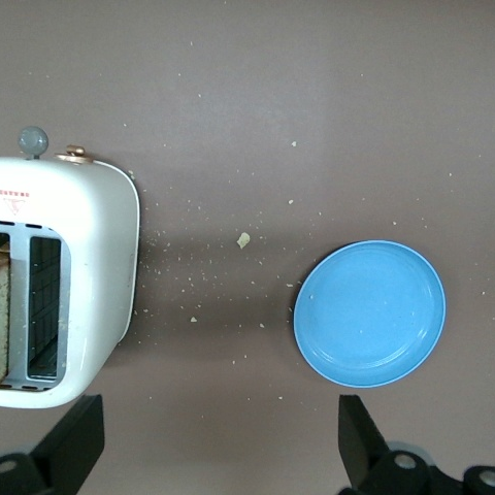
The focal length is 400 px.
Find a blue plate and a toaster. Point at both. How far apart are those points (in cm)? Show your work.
Blue plate: at (371, 304), depth ≈ 52.9 cm
Toaster: at (64, 210), depth ≈ 32.4 cm
Gap across the image ≈ 33.0 cm
Depth gap = 52.9 - 32.4 = 20.5 cm
Straight-line distance = √(gap across the image² + depth gap²) = √(33.0² + 20.5²) = 38.8 cm
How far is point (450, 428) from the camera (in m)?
0.582
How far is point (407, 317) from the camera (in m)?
0.535
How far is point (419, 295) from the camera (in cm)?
52.7
